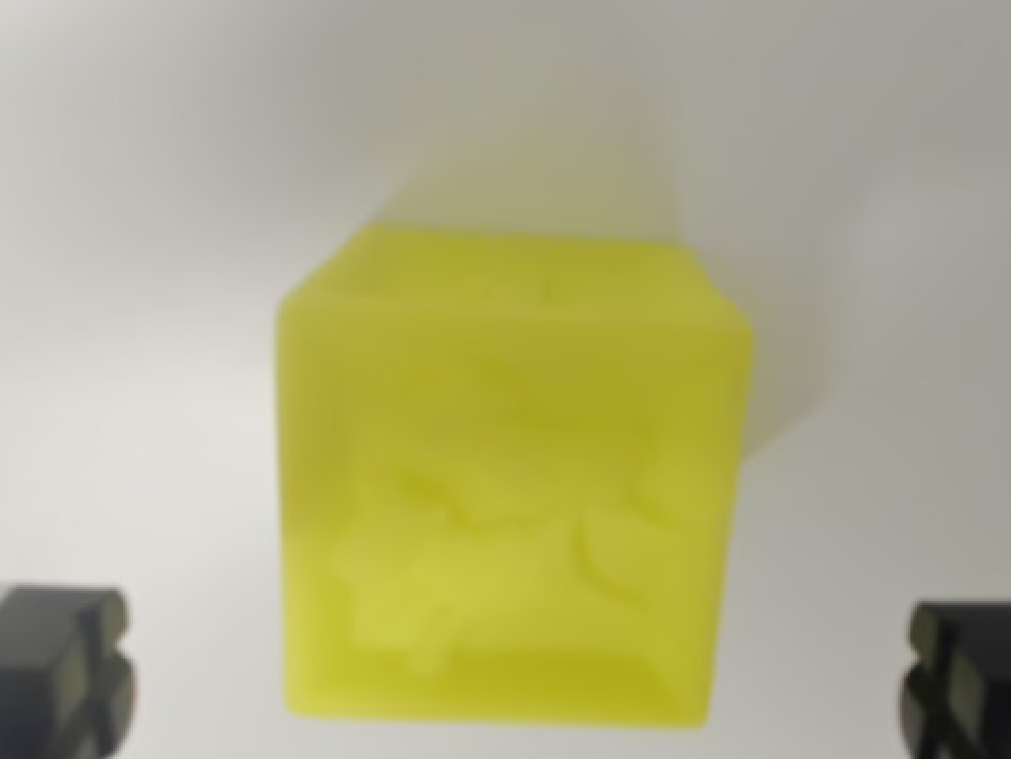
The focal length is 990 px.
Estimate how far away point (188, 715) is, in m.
0.183
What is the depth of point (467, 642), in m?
0.121
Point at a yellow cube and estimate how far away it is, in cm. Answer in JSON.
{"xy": [514, 410], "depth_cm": 11.3}
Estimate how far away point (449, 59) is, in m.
0.149
